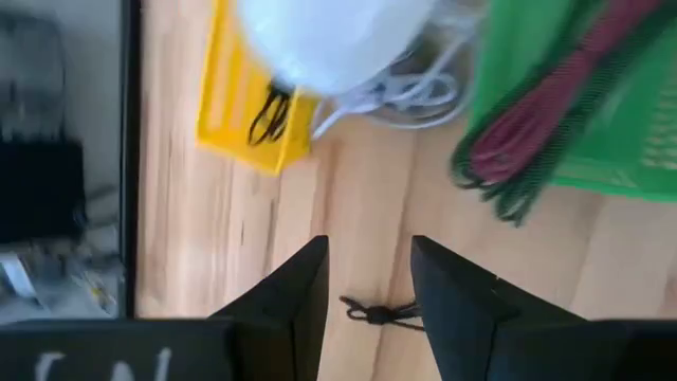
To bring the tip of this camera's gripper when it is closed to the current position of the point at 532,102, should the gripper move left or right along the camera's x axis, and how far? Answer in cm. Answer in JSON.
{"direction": "right", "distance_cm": 9.5}

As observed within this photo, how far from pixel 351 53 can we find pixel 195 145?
32.8cm

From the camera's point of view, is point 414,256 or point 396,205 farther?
point 396,205

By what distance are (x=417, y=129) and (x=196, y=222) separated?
29.4 cm

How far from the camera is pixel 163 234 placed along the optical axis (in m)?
0.456

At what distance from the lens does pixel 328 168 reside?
0.330 m

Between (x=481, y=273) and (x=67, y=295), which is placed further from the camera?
(x=67, y=295)

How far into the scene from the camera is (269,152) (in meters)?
0.318

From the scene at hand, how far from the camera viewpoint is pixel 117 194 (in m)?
0.466

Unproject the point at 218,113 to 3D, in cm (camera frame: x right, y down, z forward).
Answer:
(-12.6, -8.2, 35.1)

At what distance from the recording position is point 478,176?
202mm

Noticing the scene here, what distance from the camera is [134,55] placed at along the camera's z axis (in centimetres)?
43.5

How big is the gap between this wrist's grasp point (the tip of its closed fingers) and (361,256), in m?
0.220

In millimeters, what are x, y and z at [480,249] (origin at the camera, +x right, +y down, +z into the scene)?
(112, 45, 275)

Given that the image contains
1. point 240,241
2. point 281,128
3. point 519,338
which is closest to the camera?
point 519,338

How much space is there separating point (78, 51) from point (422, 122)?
1.583 feet

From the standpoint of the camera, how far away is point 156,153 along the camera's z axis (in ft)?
1.452

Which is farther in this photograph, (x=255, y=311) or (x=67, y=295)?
(x=67, y=295)

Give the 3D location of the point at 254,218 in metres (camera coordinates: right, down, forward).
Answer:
(-0.096, 0.027, 0.380)

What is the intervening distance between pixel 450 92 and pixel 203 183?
11.64 inches

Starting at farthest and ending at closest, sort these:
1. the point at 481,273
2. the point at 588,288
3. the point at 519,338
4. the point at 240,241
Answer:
the point at 240,241 > the point at 588,288 > the point at 481,273 > the point at 519,338

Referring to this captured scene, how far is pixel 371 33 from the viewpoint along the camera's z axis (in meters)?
0.128

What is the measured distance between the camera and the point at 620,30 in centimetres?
18.0

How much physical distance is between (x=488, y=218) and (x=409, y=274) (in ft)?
0.275

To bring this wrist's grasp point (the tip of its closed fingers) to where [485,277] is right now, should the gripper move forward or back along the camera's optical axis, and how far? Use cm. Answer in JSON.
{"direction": "back", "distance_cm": 3.4}

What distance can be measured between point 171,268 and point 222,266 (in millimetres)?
96

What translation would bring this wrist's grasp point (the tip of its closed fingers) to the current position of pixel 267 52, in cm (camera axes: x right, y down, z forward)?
(-4.1, -7.8, 3.2)
